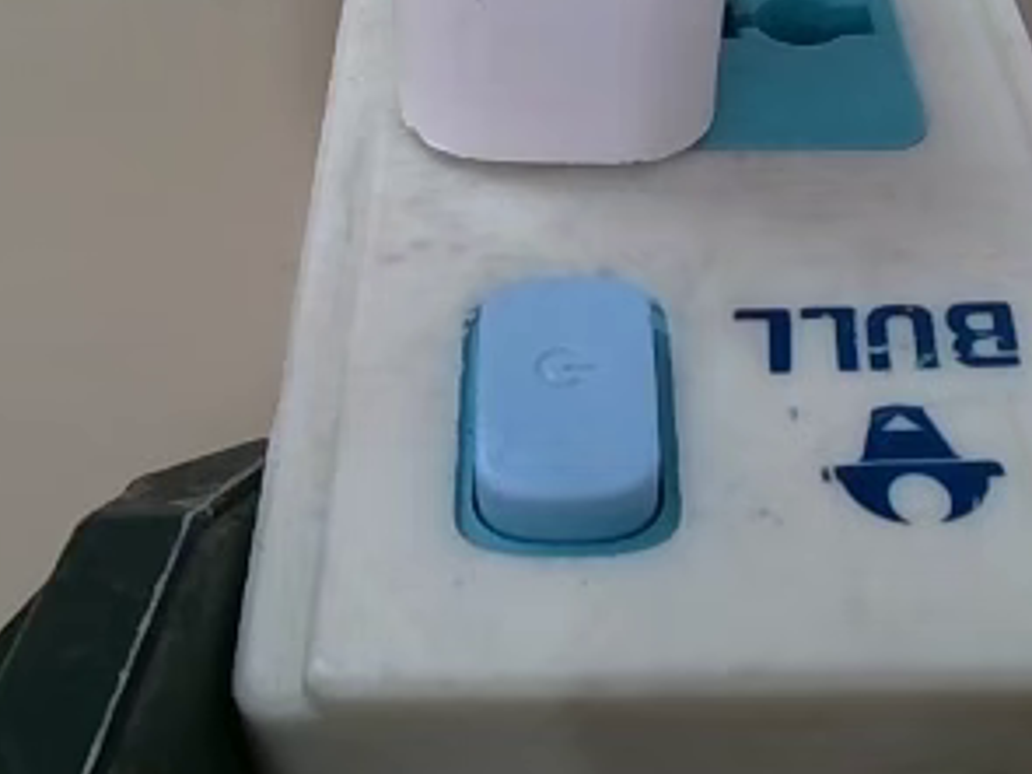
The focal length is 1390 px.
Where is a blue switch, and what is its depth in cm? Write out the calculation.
Position in the image: (564, 369)
Endpoints: (467, 411), (662, 411)
Size in the image = 662 - 467 = 195 px
True size ~ 1.1 cm
Depth = focal length * true size / size in the image = 1390 * 1.1 / 195 = 7.8 cm
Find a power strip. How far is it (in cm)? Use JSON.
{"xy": [900, 597], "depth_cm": 7.4}
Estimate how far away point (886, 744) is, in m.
0.073
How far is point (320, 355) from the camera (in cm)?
8.4
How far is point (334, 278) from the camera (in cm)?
8.8
